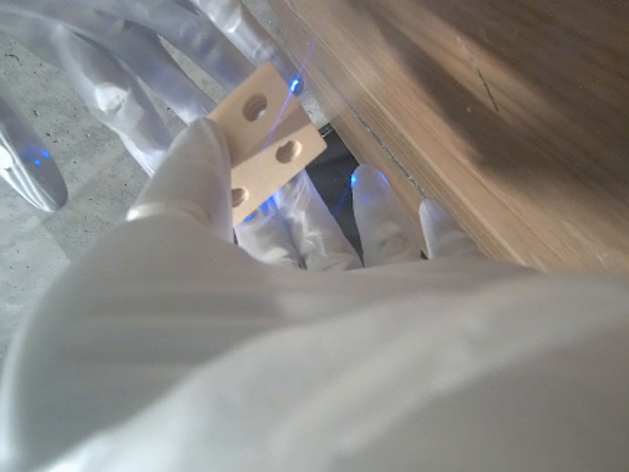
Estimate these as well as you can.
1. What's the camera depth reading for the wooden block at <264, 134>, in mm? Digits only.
129
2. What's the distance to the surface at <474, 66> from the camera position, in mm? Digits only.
149
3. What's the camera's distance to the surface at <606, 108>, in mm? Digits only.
97
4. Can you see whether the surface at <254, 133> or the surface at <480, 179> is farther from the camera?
surface at <480, 179>
